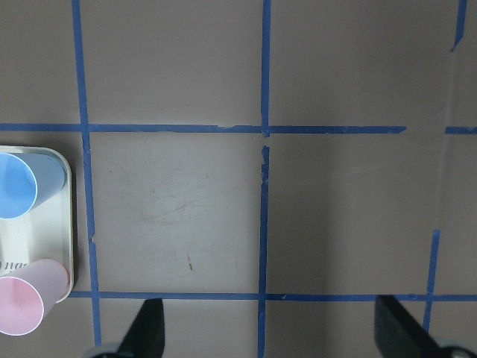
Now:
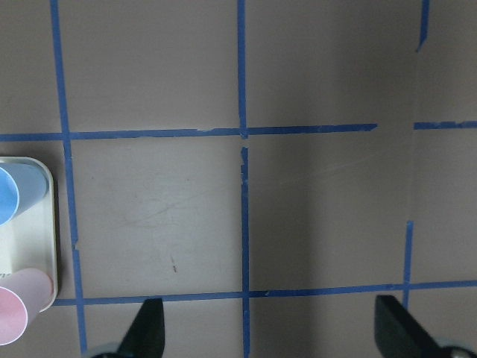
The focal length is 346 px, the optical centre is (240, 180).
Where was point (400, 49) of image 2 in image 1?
[435, 48]
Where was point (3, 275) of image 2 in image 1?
[20, 265]
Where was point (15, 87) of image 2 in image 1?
[37, 78]
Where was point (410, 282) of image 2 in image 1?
[433, 293]
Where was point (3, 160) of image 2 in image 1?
[21, 150]
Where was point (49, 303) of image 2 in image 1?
[65, 295]
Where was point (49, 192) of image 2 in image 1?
[67, 184]
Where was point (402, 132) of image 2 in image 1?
[433, 135]
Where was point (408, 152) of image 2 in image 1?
[439, 157]
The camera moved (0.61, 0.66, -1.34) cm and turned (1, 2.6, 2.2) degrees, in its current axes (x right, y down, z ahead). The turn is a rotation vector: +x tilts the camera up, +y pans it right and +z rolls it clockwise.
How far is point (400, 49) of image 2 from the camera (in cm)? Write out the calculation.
Same point in image 1: (435, 48)
Lens distortion: small
Without the rotation = (435, 48) rotated by (-1, -2.6, -2.2) degrees = (409, 51)
Parallax in x = 409 - 400 = 9 px, too small to triangulate
Depth ≈ 46.5 cm
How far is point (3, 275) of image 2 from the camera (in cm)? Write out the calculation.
Same point in image 1: (20, 265)
Lens distortion: small
Without the rotation = (20, 265) rotated by (-1, -2.6, -2.2) degrees = (0, 283)
Parallax in y = 283 - 275 = 8 px, too small to triangulate
Depth ≈ 48.9 cm
